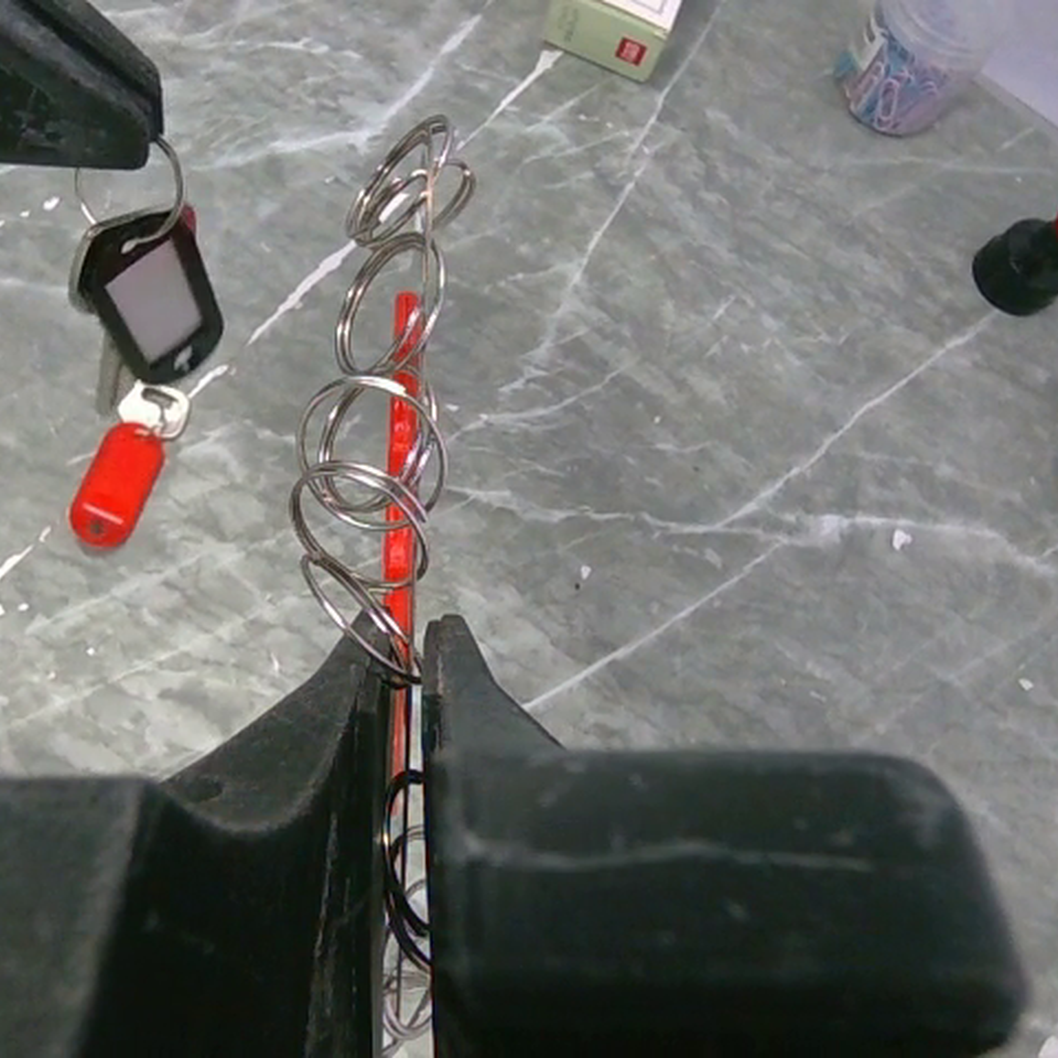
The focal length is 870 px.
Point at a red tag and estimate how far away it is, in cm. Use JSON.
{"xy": [117, 483], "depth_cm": 31.1}
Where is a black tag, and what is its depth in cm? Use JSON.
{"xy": [148, 287], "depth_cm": 15.7}
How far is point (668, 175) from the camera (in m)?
0.404
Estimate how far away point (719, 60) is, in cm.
43.0
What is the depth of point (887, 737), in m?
0.338
